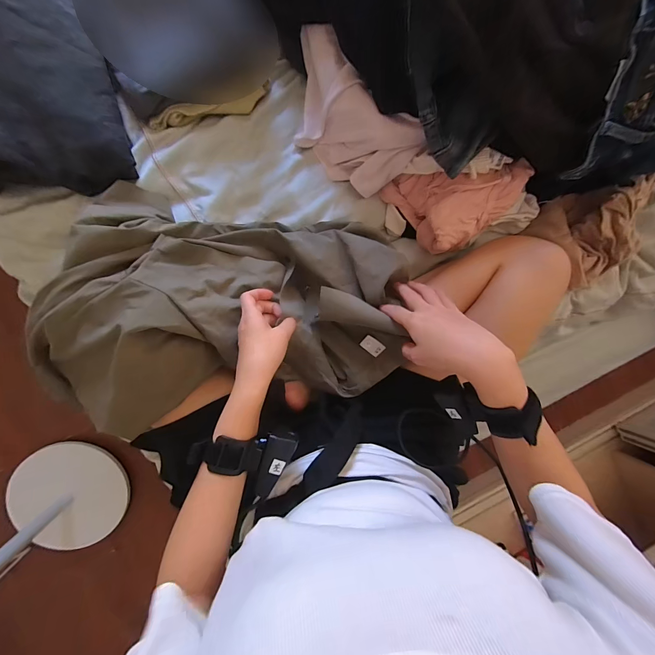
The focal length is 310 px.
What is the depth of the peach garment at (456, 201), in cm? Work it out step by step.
Endpoints: (379, 194), (532, 175)
Real size ≈ 22.3 cm
Apparent size = √((532 - 379)² + (194 - 175)²) = 154 px
Distance from the camera = focal length · real size / apparent size = 310 · 22.3 / 154 = 44.9 cm
